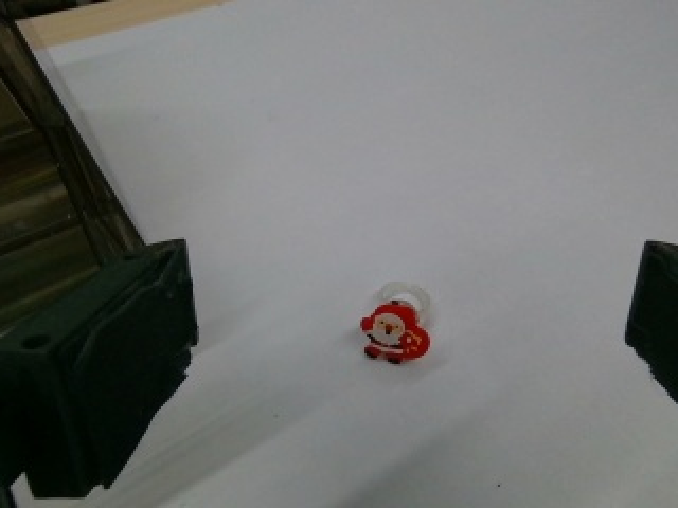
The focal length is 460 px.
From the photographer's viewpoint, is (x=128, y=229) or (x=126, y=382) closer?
(x=126, y=382)

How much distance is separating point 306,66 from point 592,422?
0.245 m

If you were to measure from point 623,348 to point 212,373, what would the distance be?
0.152 meters

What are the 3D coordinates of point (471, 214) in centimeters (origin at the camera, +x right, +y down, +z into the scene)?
(6.1, -1.8, 20.8)

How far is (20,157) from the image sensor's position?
0.147 m

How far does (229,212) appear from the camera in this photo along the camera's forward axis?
214 mm

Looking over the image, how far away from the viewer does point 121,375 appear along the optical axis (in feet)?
0.238

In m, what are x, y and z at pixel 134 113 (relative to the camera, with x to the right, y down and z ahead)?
(-0.111, -0.077, 0.263)

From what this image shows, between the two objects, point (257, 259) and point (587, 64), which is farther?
point (587, 64)

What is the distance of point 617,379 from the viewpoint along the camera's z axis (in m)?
0.157

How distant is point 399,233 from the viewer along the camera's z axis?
0.664 feet

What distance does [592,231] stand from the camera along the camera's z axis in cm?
19.9

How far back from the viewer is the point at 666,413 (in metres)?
0.148

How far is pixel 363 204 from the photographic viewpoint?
215mm

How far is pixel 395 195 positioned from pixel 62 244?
0.442ft

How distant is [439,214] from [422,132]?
60mm

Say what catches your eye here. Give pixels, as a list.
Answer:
- small red Santa ring (395,327)

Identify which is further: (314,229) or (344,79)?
(344,79)
